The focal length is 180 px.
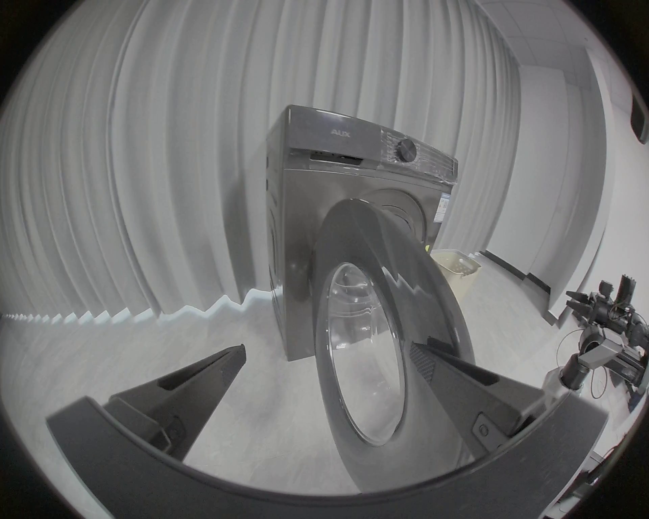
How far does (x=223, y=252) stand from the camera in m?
0.728

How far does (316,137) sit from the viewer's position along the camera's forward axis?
292 millimetres

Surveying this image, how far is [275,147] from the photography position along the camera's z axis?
36.2 centimetres

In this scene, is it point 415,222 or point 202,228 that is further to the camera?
point 202,228

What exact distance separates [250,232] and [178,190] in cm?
36.1

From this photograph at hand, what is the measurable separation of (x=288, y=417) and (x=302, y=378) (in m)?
0.164

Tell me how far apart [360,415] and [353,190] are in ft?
2.437

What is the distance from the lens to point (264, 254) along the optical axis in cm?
85.3

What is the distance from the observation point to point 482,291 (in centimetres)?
122.9

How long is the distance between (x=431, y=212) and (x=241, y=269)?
0.865m

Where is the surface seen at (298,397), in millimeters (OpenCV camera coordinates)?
(-92, 520, 545)

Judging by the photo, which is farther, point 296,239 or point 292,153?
point 296,239

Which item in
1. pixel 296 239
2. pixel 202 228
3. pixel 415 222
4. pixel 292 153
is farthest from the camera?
pixel 202 228

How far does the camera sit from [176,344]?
625mm

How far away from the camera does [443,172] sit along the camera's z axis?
1.491 ft

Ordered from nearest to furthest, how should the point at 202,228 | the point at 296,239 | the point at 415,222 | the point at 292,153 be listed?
the point at 292,153 < the point at 296,239 < the point at 415,222 < the point at 202,228

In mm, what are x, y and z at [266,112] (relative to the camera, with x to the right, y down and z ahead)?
(-221, -573, 544)

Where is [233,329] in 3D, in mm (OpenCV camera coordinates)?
(-446, 353, 775)

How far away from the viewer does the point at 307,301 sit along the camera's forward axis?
1.660 ft

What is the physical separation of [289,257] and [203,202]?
0.504 metres

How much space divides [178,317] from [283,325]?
0.697m

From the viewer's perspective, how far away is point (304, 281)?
46.6 cm
